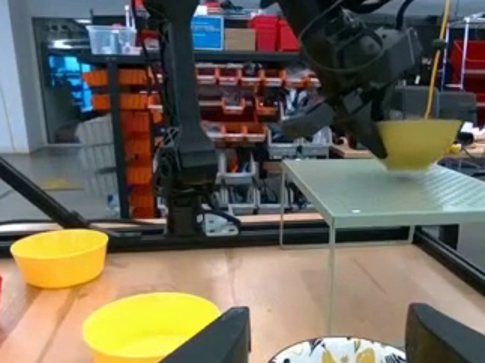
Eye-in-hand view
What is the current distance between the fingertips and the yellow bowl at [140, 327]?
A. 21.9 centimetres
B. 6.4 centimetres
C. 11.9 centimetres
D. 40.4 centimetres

D

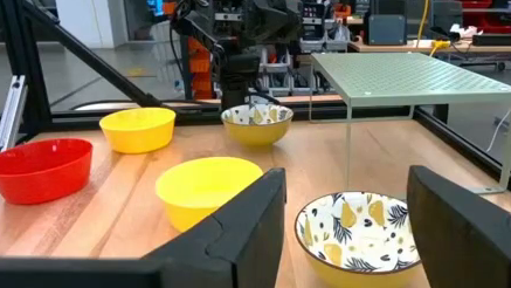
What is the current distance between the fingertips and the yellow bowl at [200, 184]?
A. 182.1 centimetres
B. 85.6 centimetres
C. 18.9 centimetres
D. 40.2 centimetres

D

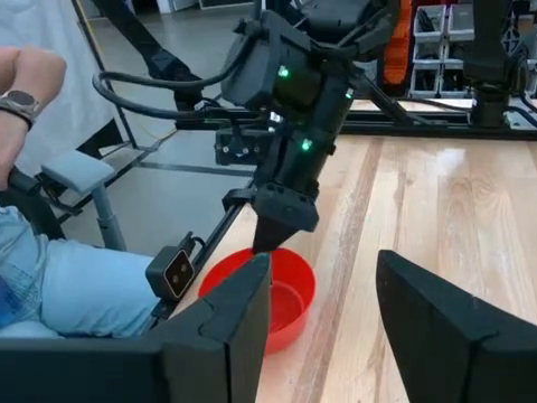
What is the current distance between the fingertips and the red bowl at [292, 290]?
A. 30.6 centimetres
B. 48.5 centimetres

A

